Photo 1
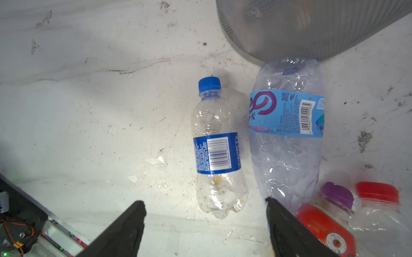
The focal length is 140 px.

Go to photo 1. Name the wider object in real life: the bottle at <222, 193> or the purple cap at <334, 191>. bottle
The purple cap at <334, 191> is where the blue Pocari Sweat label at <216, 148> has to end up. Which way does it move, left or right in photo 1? right
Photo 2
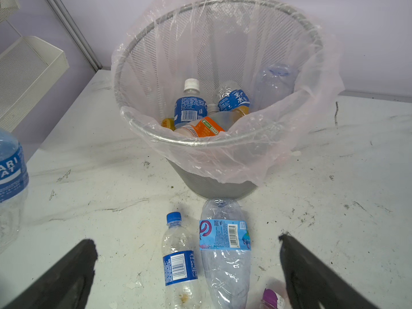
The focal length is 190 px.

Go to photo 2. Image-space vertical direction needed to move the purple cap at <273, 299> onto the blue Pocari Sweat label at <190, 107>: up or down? up
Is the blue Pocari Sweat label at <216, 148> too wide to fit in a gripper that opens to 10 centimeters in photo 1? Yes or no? No.
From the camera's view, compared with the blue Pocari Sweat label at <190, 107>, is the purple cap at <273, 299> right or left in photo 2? right
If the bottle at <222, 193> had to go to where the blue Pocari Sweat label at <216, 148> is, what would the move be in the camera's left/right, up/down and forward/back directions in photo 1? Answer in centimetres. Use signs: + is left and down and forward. 0.7, -4.7, 0.1
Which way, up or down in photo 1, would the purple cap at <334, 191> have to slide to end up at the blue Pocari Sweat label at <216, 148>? up
